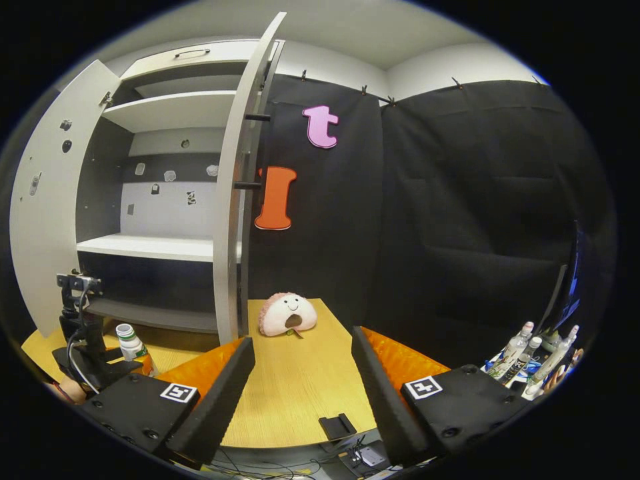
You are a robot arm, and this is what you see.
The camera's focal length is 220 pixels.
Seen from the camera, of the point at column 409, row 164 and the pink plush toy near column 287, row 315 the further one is the point at column 409, row 164.
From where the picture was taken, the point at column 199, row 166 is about 24.8in away.
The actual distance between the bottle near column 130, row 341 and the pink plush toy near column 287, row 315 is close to 20.4in.
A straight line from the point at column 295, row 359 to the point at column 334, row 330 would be 9.9in long.
